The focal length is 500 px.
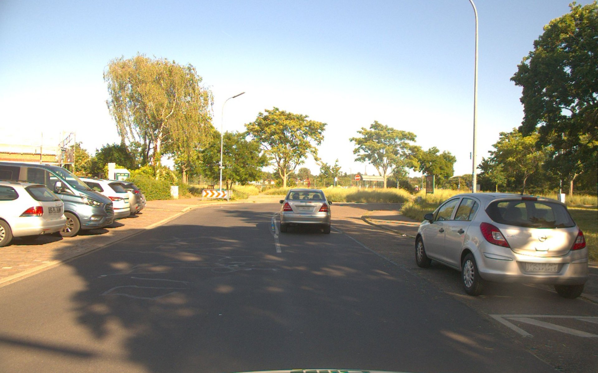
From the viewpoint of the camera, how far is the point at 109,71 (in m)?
49.2

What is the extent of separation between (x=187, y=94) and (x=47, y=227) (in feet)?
106

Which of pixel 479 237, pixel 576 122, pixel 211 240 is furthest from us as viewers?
pixel 576 122

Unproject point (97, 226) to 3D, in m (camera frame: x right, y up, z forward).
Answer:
(-5.94, -1.18, 14.51)

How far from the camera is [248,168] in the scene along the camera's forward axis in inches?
1995

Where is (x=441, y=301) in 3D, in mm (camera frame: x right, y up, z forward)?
(1875, -1536, 6869)

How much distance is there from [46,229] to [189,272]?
207 inches

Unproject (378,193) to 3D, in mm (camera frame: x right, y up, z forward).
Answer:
(8008, -1028, 54060)

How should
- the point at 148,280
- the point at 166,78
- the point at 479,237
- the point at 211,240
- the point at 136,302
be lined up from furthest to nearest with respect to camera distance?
1. the point at 166,78
2. the point at 211,240
3. the point at 148,280
4. the point at 479,237
5. the point at 136,302

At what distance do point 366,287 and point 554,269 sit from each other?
2.67 metres

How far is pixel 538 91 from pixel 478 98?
17526mm

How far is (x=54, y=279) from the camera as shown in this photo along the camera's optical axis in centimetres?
809

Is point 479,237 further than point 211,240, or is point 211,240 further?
point 211,240

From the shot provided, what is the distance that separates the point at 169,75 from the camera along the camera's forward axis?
45.4 metres

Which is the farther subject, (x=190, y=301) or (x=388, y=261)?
(x=388, y=261)

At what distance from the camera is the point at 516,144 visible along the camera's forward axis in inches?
2873

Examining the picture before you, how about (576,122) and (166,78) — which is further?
(166,78)

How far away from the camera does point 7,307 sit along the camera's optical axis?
6229 millimetres

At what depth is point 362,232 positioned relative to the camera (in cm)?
1726

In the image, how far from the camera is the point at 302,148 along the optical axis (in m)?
71.2

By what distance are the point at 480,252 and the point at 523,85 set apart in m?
28.6

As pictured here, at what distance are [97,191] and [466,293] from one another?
11827mm

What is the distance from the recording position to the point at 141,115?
46.6 meters
